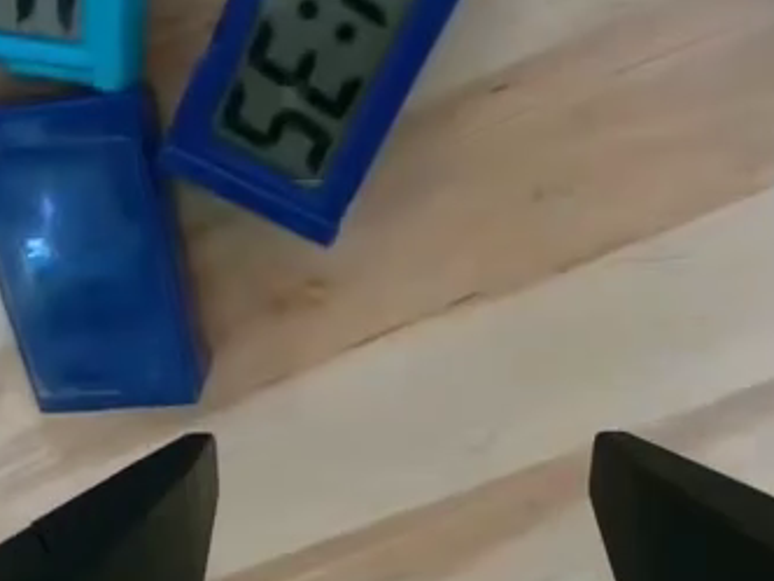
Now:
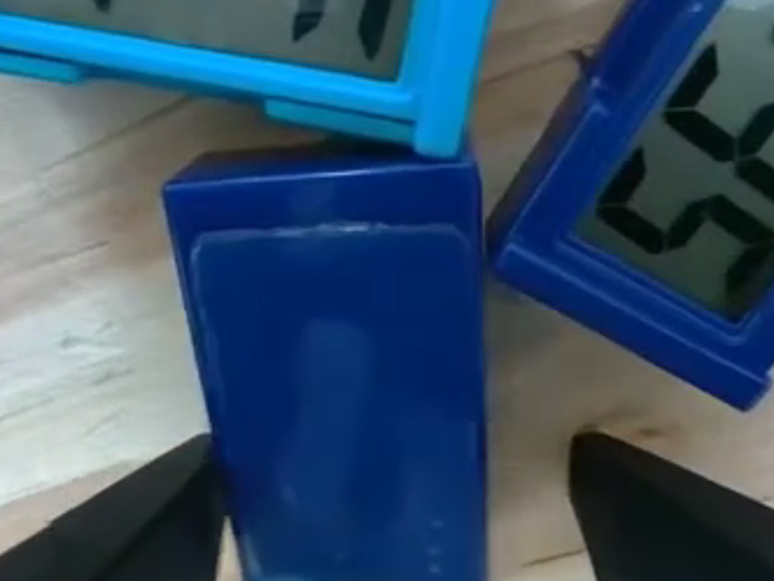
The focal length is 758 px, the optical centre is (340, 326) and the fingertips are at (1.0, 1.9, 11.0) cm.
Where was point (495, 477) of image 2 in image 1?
[215, 325]
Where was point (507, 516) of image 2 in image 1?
[229, 352]
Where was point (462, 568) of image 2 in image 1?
[175, 374]
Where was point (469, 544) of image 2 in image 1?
[178, 359]
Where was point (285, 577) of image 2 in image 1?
[62, 391]
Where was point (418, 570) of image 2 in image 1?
[146, 377]
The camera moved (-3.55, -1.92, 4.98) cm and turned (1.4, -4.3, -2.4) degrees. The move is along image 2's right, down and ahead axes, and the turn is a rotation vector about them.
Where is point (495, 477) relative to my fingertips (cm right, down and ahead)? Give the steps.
In image 1: (215, 325)
Lens distortion: small
Corrected for the turn = (215, 325) rotated by (-1.4, 4.3, 2.4) degrees = (273, 339)
Shift in x = 273 - 495 = -222 px
Pixels from centre = 273 - 340 = -67 px
Depth = (focal length * move right - pixels from centre * move ahead) / shift = (758 * (-3.55) - (-67) * 4.98) / (-222) = (-2690.9 - (-333.66)) / (-222) = -2357.24 / (-222) = 10.6 cm
Right of the camera = (x - centre x) * depth / focal length = (495 - 340) * 10.6 / 758 = 2.2 cm
Down from the camera = (y - centre y) * depth / focal length = (477 - 326) * 10.6 / 758 = 2.1 cm
Offset = (right, down, depth) - fingertips = (2.2, 2.1, 10.6) - (1.0, 1.9, 11.0) = (1.2, 0.2, -0.4) cm
Would the fingertips close on that exact spot? yes
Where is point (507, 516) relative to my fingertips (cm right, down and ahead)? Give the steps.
In image 1: (229, 352)
Lens distortion: small
Corrected for the turn = (229, 352) rotated by (-1.4, 4.3, 2.4) degrees = (285, 367)
Shift in x = 285 - 507 = -222 px
Pixels from centre = 285 - 340 = -55 px
Depth = (focal length * move right - pixels from centre * move ahead) / shift = (758 * (-3.55) - (-55) * 4.98) / (-222) = (-2690.9 - (-273.9)) / (-222) = -2417 / (-222) = 10.9 cm
Right of the camera = (x - centre x) * depth / focal length = (507 - 340) * 10.9 / 758 = 2.4 cm
Down from the camera = (y - centre y) * depth / focal length = (516 - 326) * 10.9 / 758 = 2.7 cm
Offset = (right, down, depth) - fingertips = (2.4, 2.7, 10.9) - (1.0, 1.9, 11.0) = (1.4, 0.8, -0.1) cm
Would the fingertips close on that exact spot? yes
